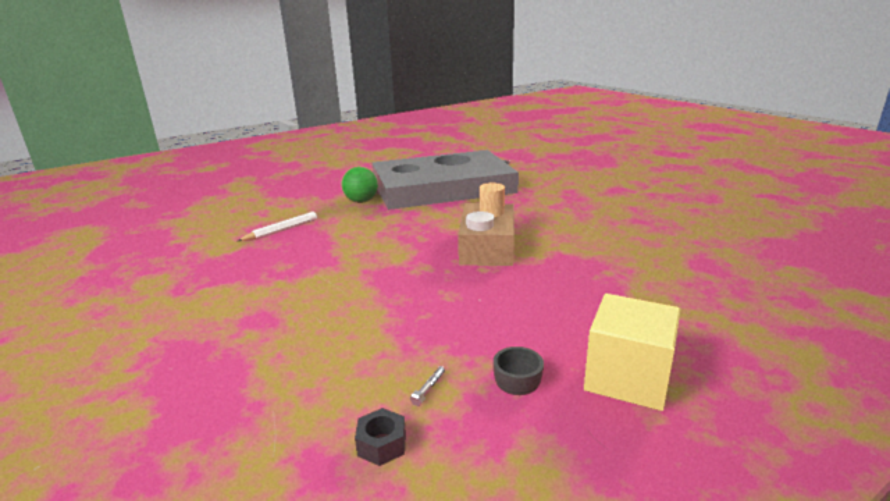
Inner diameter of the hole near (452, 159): 1.9 inches
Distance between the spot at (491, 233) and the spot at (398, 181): 7.5 inches
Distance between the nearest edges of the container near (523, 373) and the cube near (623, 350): 1.0 inches
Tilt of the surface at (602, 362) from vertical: 0°
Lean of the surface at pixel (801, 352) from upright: 90°
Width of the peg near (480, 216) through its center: 1.0 inches
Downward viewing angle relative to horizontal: 26°
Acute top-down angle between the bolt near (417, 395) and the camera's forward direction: 29°
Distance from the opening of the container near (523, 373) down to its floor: 0.4 inches
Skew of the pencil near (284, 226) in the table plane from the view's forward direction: 47°
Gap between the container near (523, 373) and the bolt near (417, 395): 1.2 inches
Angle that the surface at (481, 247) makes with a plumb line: 0°
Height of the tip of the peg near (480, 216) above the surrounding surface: 0.3 inches
